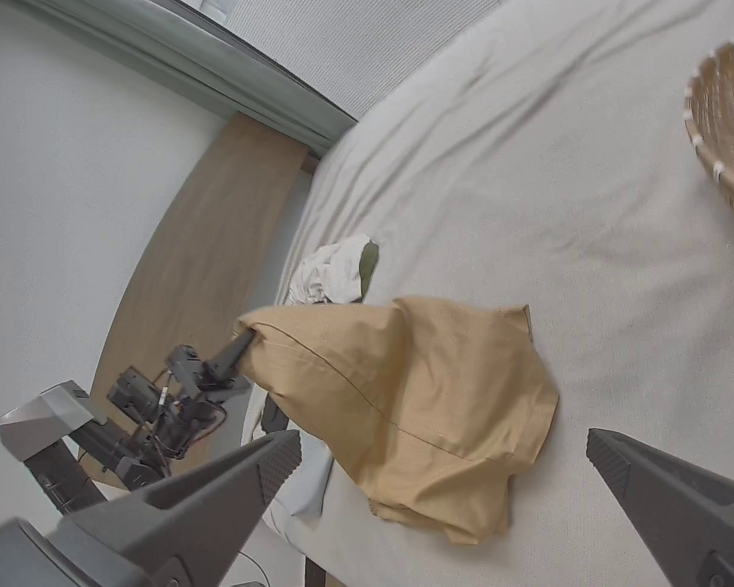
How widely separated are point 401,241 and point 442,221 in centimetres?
11.0

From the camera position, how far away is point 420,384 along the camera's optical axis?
30.9cm

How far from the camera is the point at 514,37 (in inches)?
20.92

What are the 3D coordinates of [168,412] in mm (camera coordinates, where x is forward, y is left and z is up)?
(366, 258, -150)

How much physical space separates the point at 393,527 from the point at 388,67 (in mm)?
1443

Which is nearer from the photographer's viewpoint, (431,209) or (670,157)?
(670,157)

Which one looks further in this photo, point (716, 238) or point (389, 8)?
point (389, 8)

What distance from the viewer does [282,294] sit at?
109.1 centimetres

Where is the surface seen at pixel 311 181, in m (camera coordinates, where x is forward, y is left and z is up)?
(1.522, 0.291, 0.551)

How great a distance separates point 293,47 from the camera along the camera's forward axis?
3.641 feet

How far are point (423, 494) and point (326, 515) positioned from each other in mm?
350

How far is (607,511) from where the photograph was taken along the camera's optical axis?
16.8 centimetres

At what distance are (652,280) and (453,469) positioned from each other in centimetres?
23.8

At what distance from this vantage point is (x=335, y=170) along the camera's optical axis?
116.3cm

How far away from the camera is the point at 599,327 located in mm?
228

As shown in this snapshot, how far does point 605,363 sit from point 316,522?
0.54 meters

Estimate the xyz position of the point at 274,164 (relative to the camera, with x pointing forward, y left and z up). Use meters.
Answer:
(1.345, 0.434, 0.568)

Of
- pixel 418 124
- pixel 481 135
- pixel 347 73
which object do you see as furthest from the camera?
pixel 347 73

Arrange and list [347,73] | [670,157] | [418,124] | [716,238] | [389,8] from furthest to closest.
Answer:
[347,73] → [389,8] → [418,124] → [670,157] → [716,238]

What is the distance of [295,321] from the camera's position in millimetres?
363

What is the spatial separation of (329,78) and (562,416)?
1477mm

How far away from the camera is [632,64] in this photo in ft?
0.84

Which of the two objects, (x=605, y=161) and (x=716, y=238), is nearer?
(x=716, y=238)
